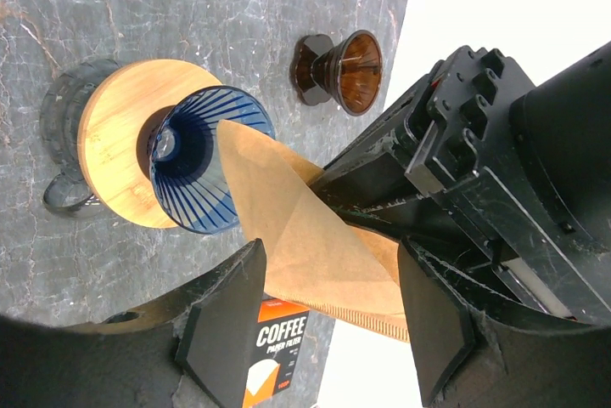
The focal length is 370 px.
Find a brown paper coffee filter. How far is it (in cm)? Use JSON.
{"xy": [330, 259], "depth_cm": 17.6}
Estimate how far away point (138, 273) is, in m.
0.380
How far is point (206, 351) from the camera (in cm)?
8.1
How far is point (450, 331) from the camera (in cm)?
8.4
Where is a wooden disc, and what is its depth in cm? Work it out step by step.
Position in the image: (133, 99)
Opposite edges: (115, 212), (163, 59)
Size in pixels = sqrt((163 - 115)**2 + (212 - 59)**2) = 160 px
True size ~ 10.4 cm
Depth = focal length * true size / size in pixels = 370 * 10.4 / 160 = 24.1 cm
